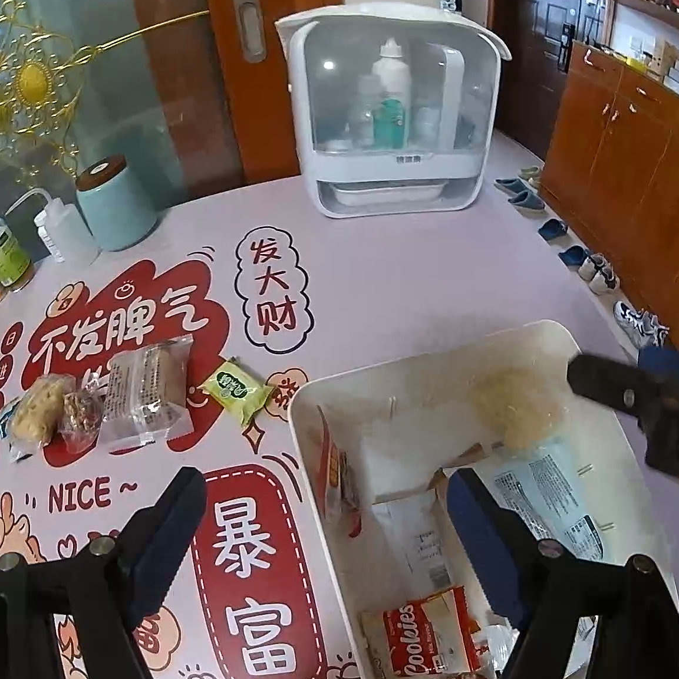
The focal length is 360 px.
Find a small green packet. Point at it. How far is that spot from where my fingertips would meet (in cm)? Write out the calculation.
Where the fingertips would meet: pixel (321, 472), depth ≈ 13.1 cm
Small green packet: pixel (231, 386), depth ≈ 32.8 cm
Forward = object depth - fingertip depth = 32.8 - 13.1 = 19.7 cm
Right of the fingertips ≈ -8.4 cm
Down from the fingertips ≈ -2.7 cm
Total distance = √(forward² + right² + down²) = √(19.7² + (-8.4)² + (-2.7)²) = 21.6 cm
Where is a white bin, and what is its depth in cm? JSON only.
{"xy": [401, 418], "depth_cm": 31.2}
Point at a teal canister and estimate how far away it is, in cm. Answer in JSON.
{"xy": [119, 213], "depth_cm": 43.1}
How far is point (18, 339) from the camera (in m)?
0.41
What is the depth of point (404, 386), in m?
0.28
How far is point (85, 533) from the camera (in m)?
0.27
